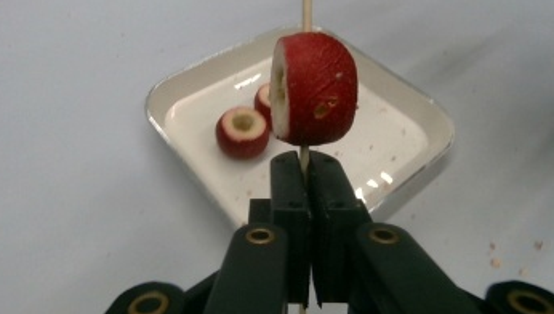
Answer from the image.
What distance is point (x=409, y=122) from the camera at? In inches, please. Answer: About 9.2 inches
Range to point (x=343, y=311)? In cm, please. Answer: About 16.0 centimetres
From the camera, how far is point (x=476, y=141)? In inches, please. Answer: About 9.0 inches
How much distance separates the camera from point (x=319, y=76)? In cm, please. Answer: About 7.2 centimetres
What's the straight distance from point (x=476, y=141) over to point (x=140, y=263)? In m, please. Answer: About 0.215 metres
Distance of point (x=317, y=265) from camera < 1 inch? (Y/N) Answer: N
